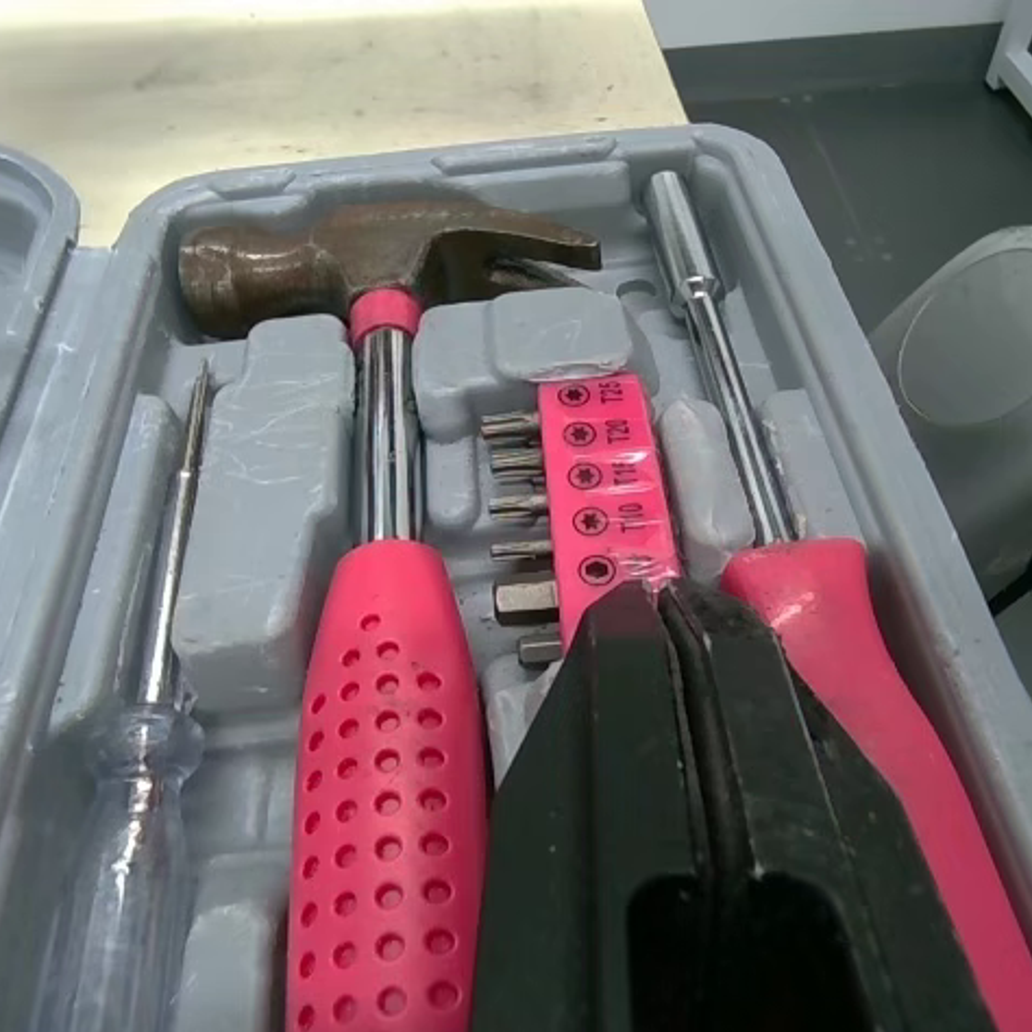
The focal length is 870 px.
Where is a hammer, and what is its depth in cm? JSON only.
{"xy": [390, 756], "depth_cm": 9.5}
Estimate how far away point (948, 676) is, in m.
0.10
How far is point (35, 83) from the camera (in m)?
0.23
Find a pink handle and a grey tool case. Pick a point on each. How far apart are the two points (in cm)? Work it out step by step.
Pink handle: pixel (806, 586), depth ≈ 10.2 cm
Grey tool case: pixel (38, 392), depth ≈ 12.8 cm
Offset across the image ≈ 11.2 cm
Depth offset = 12.8 − 10.2 = 2.6 cm
Distance = √(offset across the image² + depth offset²) = √(11.2² + 2.6²) = 11.5 cm
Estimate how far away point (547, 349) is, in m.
0.13
